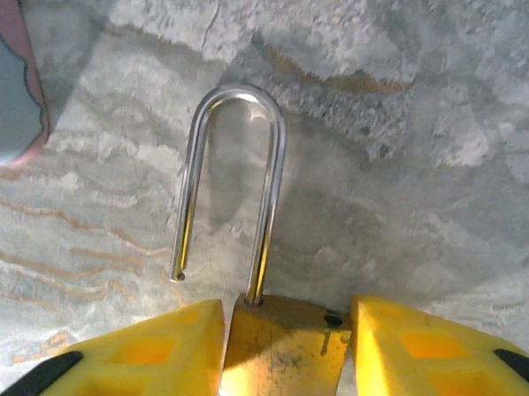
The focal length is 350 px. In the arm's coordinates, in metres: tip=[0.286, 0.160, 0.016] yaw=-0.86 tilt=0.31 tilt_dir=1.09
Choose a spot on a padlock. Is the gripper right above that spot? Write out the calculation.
Padlock: pixel (287, 343)
Spot straight below the gripper: (288, 314)
Gap right in the image ≈ 0.000 m
Gap up in the image ≈ -0.004 m
Image right, in the arm's axes = (cos(yaw), sin(yaw)) = (cos(-0.86), sin(-0.86)) = (0.652, -0.758)
Image up, in the arm's axes = (-sin(yaw), cos(yaw)) = (0.758, 0.652)
Move = gap right × image right + gap up × image up = 0.000 × (0.652, -0.758) + (-0.004) × (0.758, 0.652) = (-0.003, -0.003) m
Goal = tip + move = (0.286, 0.160) + (-0.003, -0.003) = (0.283, 0.157) m
Distance to move = √((-0.003)² + (-0.003)²) = 0.004 m
Lined up (within 0.02 m)? 0.004 < 0.02, so yes
